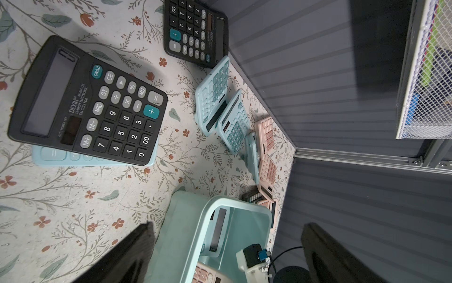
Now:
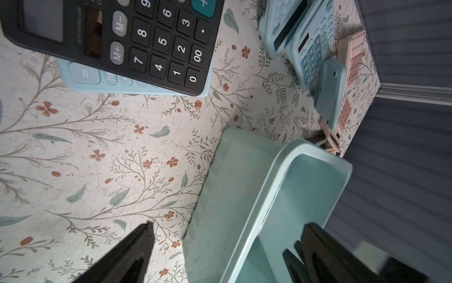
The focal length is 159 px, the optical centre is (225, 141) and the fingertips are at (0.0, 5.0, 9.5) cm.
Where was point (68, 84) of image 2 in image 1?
[36, 161]
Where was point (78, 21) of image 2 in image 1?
[62, 124]
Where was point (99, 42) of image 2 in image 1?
[74, 135]
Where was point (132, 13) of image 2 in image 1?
[102, 118]
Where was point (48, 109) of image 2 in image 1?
[7, 182]
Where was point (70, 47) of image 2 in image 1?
[51, 139]
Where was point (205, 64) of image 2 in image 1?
[151, 144]
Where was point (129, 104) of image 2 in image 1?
[85, 173]
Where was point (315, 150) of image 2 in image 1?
[233, 201]
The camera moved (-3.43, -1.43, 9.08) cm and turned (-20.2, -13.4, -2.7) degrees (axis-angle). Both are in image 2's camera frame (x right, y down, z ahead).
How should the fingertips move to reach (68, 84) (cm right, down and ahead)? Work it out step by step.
Same point in image 1: (36, 161)
Lens distortion: small
Without the rotation = (36, 161) rotated by (20.2, 13.4, 2.7) degrees = (105, 99)
Disparity in x = 105 - 68 = 37 px
Pixels from centre = 105 - 225 = -120 px
Depth = (focal length × move right - pixels from centre × move ahead) / disparity = (159 × (-3.43) - (-120) × 9.08) / 37 = (-545.37 - (-1089.6)) / 37 = 544.23 / 37 = 14.7 cm
Right of the camera ≈ -14.5 cm
Down from the camera ≈ -4.9 cm
From the fingertips = (right, down, depth) - fingertips = (-14.5, -4.9, 14.7) - (0.0, 5.0, 9.5) = (-14.5, -9.9, 5.2) cm
Between the fingers? no
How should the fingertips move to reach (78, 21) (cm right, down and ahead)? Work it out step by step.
Same point in image 1: (62, 124)
Lens distortion: small, but non-square pixels can throw off triangulation
Estimated depth ≈ 12.0 cm
Right of the camera ≈ -11.2 cm
Down from the camera ≈ -8.5 cm
From the fingertips = (right, down, depth) - fingertips = (-11.2, -8.5, 12.0) - (0.0, 5.0, 9.5) = (-11.2, -13.5, 2.5) cm
Between the fingers? no
